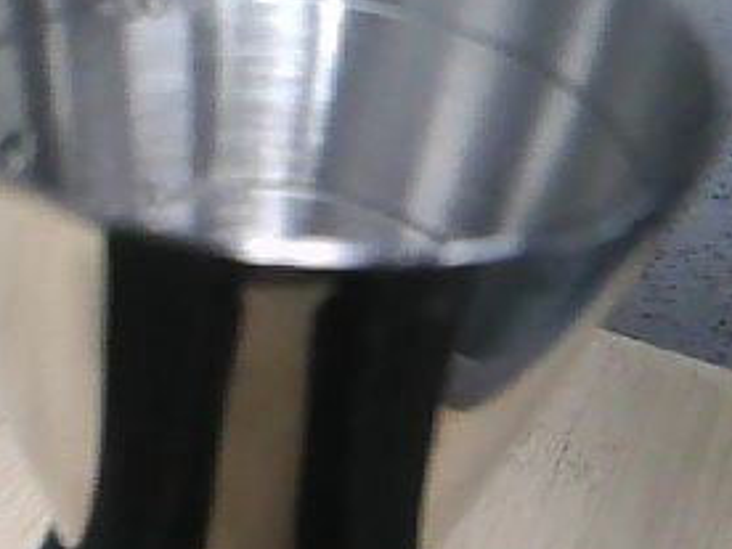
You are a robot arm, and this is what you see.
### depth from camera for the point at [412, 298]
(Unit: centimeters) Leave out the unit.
6.0

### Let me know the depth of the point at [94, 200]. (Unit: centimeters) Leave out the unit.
9.5

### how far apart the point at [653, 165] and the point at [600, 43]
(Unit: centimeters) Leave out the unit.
1.3

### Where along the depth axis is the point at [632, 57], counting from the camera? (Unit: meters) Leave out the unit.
0.093

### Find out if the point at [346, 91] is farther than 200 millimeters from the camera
No

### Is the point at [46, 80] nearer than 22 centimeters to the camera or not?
Yes

